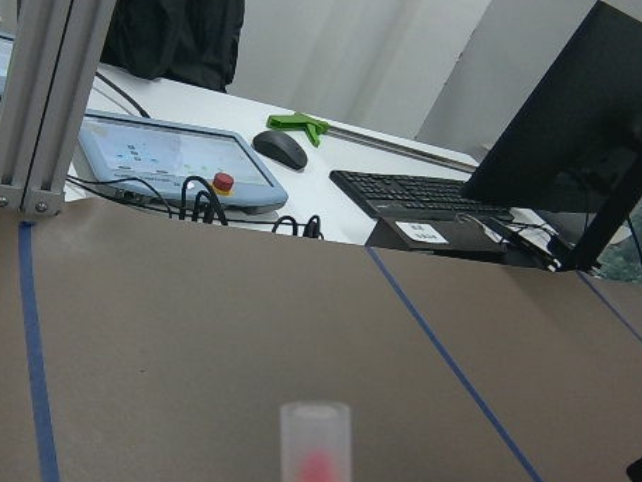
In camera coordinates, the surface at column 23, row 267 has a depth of fifty centimetres.
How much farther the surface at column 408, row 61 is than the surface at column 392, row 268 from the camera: one hundred sixty-three centimetres.
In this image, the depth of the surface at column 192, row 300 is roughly fifty-six centimetres.
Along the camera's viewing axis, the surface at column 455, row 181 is one hundred forty-four centimetres out.
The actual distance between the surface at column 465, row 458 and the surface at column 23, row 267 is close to thirty-nine centimetres.
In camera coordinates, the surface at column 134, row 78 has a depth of one hundred twenty-three centimetres.
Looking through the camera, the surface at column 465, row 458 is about fifty-five centimetres away.
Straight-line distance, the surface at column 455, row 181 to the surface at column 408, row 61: one hundred ten centimetres.
